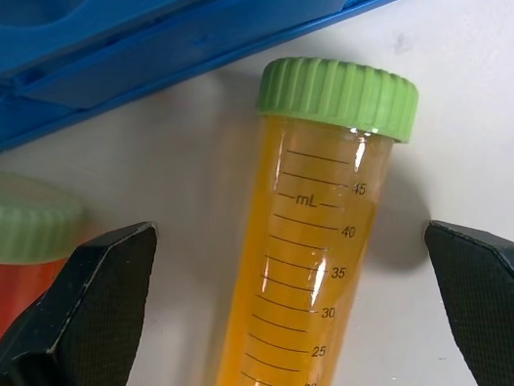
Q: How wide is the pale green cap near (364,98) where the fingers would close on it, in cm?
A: 1.2 centimeters
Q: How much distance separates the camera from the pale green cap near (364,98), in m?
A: 0.078 meters
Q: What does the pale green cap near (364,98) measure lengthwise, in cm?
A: 3.4 centimeters
